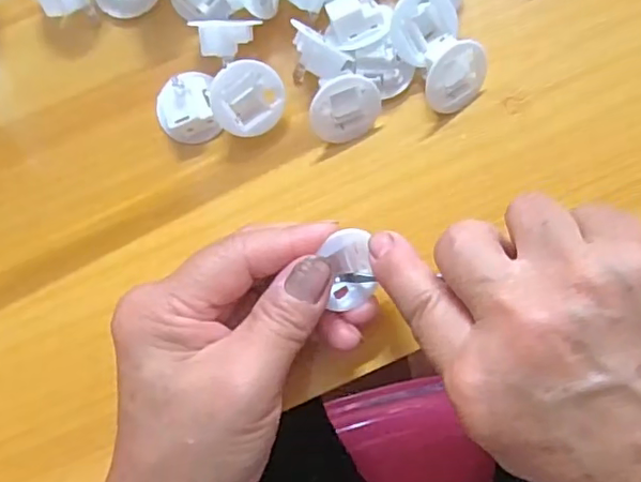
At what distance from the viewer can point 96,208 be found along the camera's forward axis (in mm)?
282

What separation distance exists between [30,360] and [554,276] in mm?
229

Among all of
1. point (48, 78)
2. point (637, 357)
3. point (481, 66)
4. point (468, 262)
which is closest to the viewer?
point (637, 357)

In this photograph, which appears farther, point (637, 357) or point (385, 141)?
point (385, 141)

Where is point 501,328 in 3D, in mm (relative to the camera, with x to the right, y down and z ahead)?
(52, 25, 172)

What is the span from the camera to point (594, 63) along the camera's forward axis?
272 millimetres

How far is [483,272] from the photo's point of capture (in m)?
0.186

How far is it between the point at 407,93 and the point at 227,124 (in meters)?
0.083

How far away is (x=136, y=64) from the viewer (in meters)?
0.290

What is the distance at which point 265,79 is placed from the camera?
0.263 m

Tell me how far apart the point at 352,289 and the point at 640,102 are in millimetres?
161

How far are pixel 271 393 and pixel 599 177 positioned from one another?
17.5 centimetres

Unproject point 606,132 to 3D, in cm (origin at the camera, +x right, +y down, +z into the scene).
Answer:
(13.2, -5.0, 26.8)

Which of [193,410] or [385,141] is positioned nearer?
[193,410]

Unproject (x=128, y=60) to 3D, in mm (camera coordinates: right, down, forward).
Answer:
(-92, -87, 291)

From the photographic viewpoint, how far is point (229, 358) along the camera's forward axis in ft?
0.671

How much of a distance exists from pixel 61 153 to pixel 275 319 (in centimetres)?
14.6

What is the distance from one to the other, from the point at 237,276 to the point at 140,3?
0.497 feet

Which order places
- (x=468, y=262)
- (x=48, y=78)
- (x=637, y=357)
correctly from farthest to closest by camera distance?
(x=48, y=78)
(x=468, y=262)
(x=637, y=357)

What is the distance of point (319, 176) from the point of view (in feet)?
0.906

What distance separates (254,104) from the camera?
0.907ft

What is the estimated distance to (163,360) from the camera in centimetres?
20.2

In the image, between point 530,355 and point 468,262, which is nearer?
point 530,355
